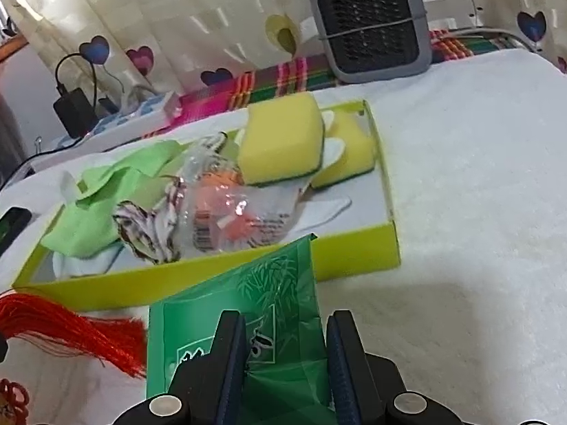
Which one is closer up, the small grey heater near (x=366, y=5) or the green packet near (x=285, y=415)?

green packet

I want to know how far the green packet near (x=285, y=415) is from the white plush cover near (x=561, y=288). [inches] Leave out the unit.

6

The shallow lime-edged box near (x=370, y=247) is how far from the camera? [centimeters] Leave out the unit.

22

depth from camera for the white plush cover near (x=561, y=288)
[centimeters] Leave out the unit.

18

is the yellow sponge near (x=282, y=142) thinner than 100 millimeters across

yes

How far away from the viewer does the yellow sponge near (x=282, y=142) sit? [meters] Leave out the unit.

0.25

